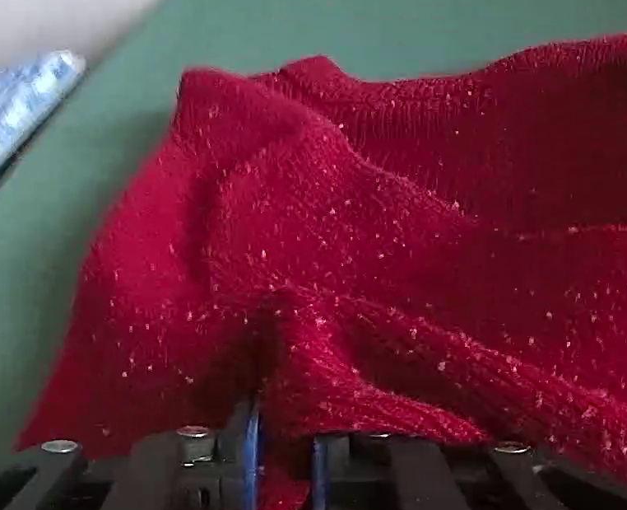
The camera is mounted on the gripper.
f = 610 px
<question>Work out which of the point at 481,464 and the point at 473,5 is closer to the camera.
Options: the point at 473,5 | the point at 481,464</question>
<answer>the point at 481,464</answer>
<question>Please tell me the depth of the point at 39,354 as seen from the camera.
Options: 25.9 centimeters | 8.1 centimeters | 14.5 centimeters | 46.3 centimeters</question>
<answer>25.9 centimeters</answer>
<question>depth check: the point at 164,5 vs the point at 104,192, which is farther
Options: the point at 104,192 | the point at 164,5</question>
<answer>the point at 164,5</answer>
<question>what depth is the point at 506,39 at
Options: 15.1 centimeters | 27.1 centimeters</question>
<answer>27.1 centimeters</answer>
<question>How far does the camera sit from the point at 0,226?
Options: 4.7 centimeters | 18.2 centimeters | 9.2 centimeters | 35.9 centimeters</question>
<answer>35.9 centimeters</answer>
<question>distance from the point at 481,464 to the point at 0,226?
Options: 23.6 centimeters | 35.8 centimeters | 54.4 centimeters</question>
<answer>35.8 centimeters</answer>
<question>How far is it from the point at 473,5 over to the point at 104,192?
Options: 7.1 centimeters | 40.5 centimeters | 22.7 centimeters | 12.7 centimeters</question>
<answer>22.7 centimeters</answer>
